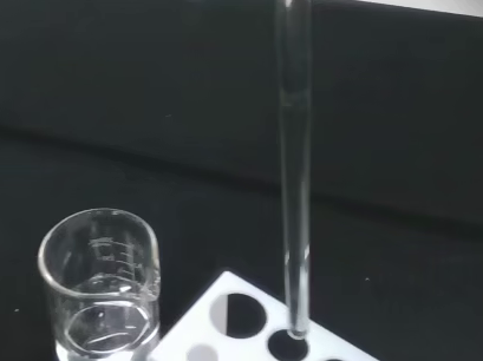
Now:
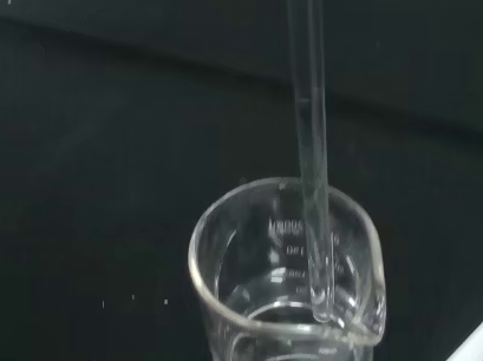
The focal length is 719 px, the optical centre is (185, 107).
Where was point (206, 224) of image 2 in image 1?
[48, 240]
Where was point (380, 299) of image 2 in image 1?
[157, 275]
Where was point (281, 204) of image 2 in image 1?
[98, 227]
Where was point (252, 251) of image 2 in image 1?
[79, 260]
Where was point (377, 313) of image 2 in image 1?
[155, 283]
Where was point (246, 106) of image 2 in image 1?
[71, 165]
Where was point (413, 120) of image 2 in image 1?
[190, 170]
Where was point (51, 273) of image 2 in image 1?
out of view
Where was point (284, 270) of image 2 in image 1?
[100, 272]
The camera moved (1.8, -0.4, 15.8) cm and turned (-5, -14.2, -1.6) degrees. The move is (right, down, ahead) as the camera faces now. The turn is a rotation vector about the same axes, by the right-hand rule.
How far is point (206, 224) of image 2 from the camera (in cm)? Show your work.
Same point in image 1: (48, 240)
Lens distortion: small
Without the rotation = (48, 240) rotated by (5, 14.2, 1.6) degrees = (226, 173)
Disparity in y = 173 − 224 = -51 px
Pixels from centre = 173 − 107 = 66 px
Depth = (focal length × move down − pixels from centre × move ahead) / disparity = (719 × (-0.4) − 66 × 15.8) / (-51) = (-287.6 − 1042.8) / (-51) = -1330.4 / (-51) = 26.1 cm
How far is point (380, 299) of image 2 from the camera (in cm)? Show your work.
Same point in image 1: (157, 275)
Lens distortion: small
Without the rotation = (157, 275) rotated by (5, 14.2, 1.6) degrees = (333, 214)
Disparity in y = 214 − 299 = -85 px
Pixels from centre = 214 − 107 = 107 px
Depth = (focal length × move down − pixels from centre × move ahead) / disparity = (719 × (-0.4) − 107 × 15.8) / (-85) = (-287.6 − 1690.6) / (-85) = -1978.2 / (-85) = 23.3 cm
